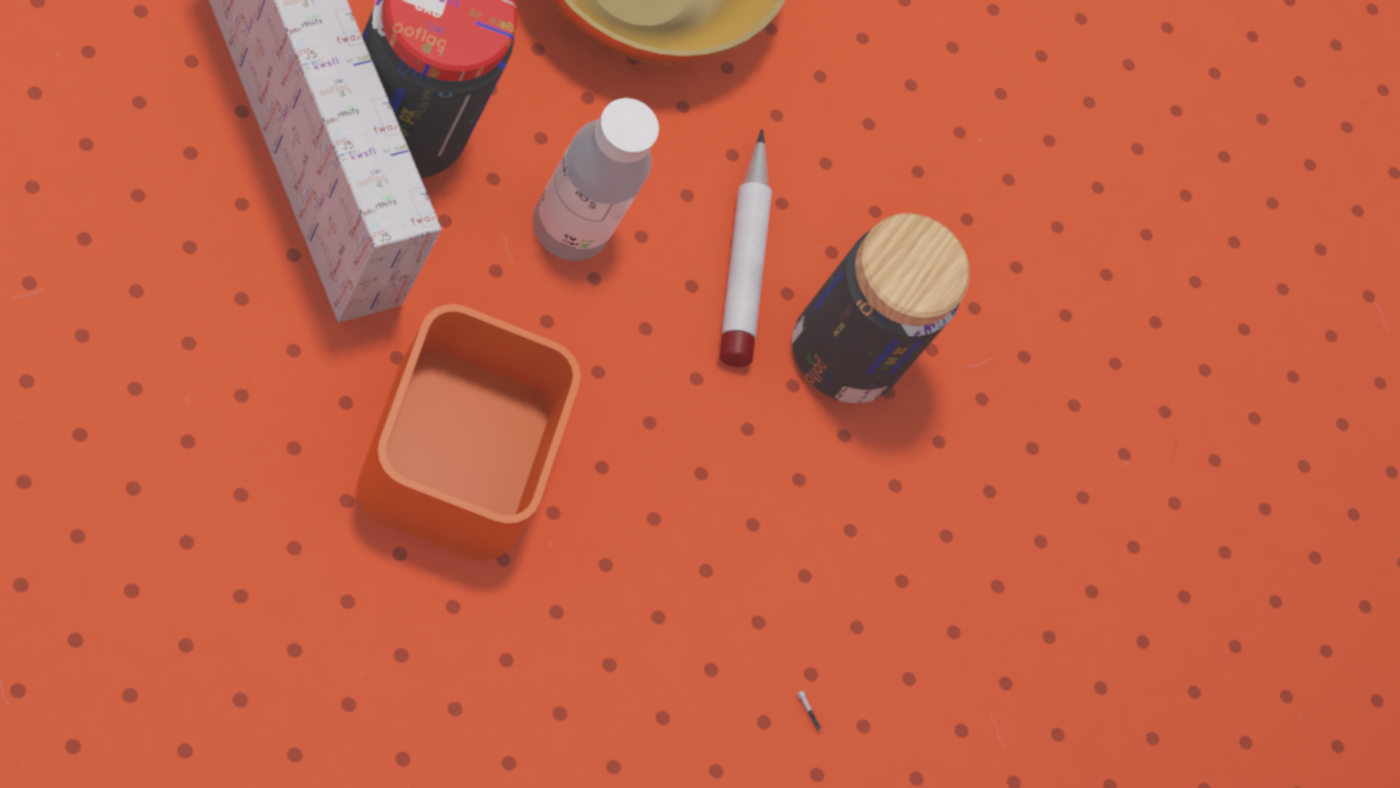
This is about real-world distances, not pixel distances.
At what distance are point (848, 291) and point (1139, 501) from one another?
22.8cm

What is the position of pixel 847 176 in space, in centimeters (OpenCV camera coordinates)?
(8.2, -12.0, 194.9)

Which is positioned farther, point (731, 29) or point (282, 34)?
point (731, 29)

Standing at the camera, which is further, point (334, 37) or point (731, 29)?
point (731, 29)

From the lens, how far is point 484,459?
1.818 metres

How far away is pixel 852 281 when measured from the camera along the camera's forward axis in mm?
1808

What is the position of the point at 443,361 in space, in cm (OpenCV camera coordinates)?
(-13.3, -1.7, 183.2)

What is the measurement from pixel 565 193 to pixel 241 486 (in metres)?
0.227

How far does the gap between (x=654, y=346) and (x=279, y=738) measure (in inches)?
11.90

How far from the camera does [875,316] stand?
180.4 centimetres

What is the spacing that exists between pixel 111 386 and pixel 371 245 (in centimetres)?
15.4

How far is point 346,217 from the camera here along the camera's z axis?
1769 millimetres

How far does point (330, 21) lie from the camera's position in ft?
5.852

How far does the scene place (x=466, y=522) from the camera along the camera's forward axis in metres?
1.761

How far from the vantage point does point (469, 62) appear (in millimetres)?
1761

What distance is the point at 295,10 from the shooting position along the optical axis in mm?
1781

